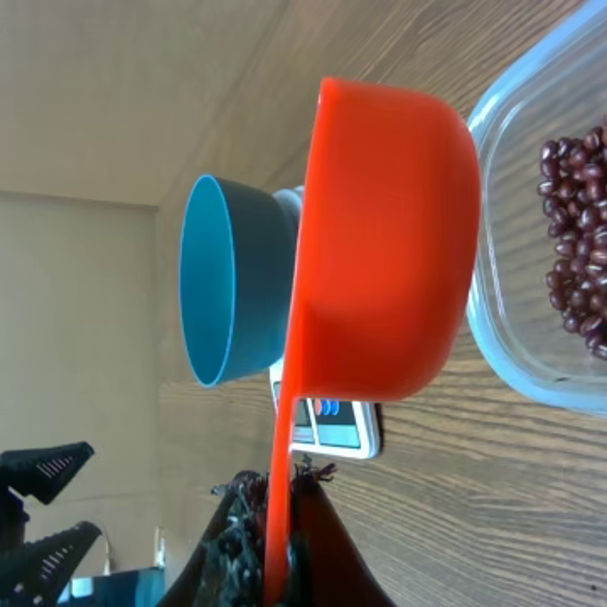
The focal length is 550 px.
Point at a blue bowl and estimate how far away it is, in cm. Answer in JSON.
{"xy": [238, 230], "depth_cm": 36.7}
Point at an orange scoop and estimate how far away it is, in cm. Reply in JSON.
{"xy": [392, 182], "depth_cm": 9.7}
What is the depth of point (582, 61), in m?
0.168
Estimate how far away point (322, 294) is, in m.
0.096
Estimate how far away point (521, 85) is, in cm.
18.2
